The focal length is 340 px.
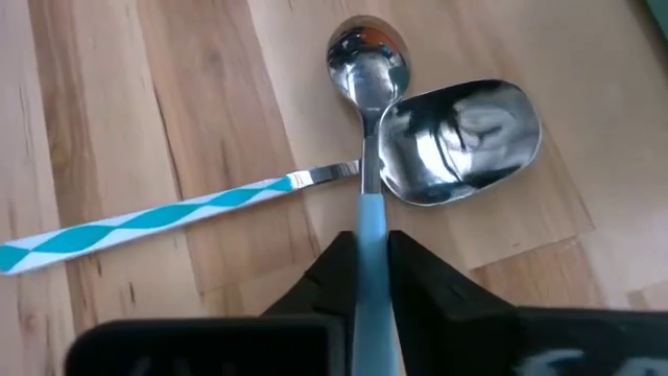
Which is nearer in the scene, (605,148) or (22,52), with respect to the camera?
(605,148)

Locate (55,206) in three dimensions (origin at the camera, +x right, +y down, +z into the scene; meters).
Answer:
(-0.101, 0.006, 0.119)

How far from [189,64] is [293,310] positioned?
105 millimetres

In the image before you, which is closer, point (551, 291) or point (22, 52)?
point (551, 291)

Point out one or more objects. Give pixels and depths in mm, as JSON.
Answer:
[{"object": "light blue handle", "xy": [373, 251], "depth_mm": 97}, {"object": "teal-and-white striped handle", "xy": [158, 221], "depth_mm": 109}]

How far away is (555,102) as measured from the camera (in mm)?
113

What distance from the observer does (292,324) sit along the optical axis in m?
0.035

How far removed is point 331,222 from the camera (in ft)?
0.366

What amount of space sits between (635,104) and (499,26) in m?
0.051

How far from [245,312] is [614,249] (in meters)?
0.118

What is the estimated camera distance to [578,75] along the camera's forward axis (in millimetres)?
114

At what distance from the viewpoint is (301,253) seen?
0.111 meters

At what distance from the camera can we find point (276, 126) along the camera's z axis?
11.8cm

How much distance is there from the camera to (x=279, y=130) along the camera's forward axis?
0.118 metres

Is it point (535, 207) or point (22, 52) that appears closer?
point (535, 207)

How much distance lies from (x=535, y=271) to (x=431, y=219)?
3.6 cm

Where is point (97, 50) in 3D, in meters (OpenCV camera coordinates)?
(-0.092, -0.053, 0.127)

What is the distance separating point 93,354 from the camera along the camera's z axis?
0.036 meters
